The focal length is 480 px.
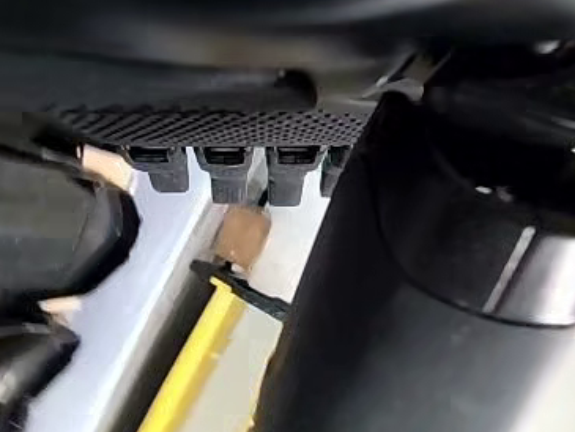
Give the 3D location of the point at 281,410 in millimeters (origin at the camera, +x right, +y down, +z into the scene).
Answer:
(-1, 29, 70)

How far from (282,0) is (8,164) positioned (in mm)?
326

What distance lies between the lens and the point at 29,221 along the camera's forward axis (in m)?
0.347

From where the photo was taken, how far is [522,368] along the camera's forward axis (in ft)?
0.190

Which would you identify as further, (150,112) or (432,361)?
(150,112)

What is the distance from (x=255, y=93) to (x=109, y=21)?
0.067ft

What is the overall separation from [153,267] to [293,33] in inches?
20.73

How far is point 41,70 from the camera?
2.26 inches

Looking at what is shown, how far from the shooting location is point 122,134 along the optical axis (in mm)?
101

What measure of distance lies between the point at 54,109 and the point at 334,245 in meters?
0.046

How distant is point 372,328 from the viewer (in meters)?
0.059

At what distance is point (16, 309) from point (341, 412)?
0.387m

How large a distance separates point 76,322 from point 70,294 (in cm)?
12.5

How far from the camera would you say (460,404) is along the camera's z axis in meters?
0.061

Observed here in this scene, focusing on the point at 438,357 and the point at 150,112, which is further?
the point at 150,112

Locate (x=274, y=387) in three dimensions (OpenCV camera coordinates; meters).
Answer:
(-0.002, 0.026, 0.072)

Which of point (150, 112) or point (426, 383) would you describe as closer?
point (426, 383)

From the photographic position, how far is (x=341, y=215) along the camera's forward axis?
0.061 meters

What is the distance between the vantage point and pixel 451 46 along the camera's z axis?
0.173 feet

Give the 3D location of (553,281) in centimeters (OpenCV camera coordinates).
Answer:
(2.9, 0.7, 5.3)

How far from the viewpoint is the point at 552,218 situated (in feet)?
0.168
